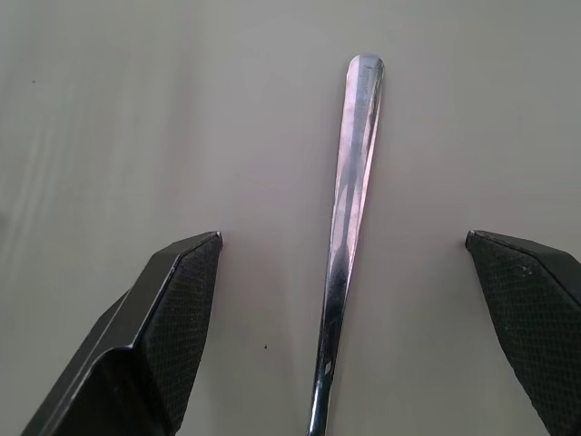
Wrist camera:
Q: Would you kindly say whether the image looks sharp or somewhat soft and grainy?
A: Somewhat soft and grainy
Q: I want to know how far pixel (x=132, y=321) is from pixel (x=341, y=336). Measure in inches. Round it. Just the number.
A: 2
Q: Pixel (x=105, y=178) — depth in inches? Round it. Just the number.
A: 4
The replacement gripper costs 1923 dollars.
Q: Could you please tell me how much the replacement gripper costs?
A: 1923 dollars
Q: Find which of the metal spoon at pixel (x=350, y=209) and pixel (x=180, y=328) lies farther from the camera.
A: metal spoon at pixel (x=350, y=209)
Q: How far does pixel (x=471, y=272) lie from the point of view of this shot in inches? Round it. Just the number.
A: 4
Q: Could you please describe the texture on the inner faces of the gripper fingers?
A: A fine grid-like texture
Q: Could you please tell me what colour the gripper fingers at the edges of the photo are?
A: Black
